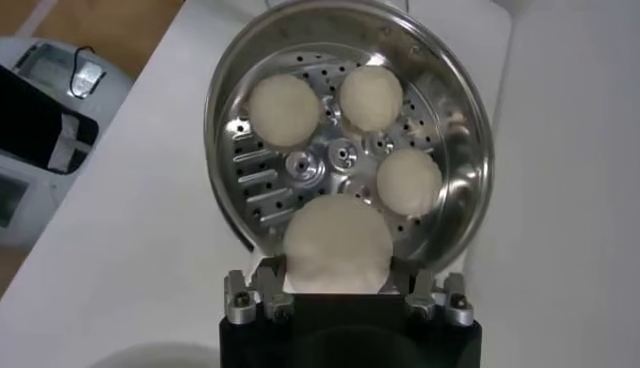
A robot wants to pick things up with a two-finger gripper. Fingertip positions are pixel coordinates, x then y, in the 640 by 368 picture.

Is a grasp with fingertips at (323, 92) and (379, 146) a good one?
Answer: No

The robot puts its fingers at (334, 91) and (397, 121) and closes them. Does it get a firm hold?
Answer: Yes

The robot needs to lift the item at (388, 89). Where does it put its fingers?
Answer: [[340, 75], [395, 127]]

